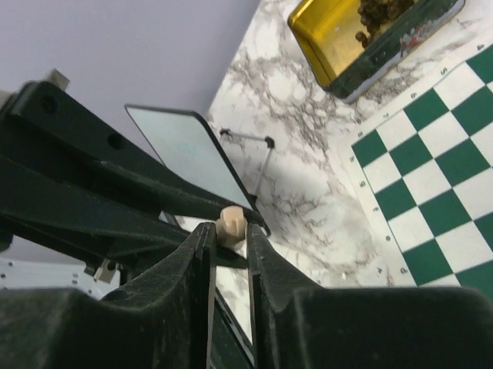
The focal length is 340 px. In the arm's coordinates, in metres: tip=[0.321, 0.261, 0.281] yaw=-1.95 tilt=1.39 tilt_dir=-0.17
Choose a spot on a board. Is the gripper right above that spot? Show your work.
Board: at (453, 161)
Where the gripper would land: (234, 229)
Offset right in the image ≈ 0.032 m
Offset up in the image ≈ 0.114 m
Image right, in the arm's axes = (cos(yaw), sin(yaw)) = (cos(-1.95), sin(-1.95)) = (-0.370, -0.929)
Image up, in the arm's axes = (-sin(yaw), cos(yaw)) = (0.929, -0.370)
Move = offset right × image right + offset up × image up = 0.032 × (-0.370, -0.929) + 0.114 × (0.929, -0.370) = (0.094, -0.072) m
Goal = tip + move = (0.321, 0.261) + (0.094, -0.072) = (0.415, 0.189) m
Distance to move = √(0.094² + (-0.072)²) = 0.118 m
Lined up (within 0.02 m)? 0.118 ≥ 0.02, so no
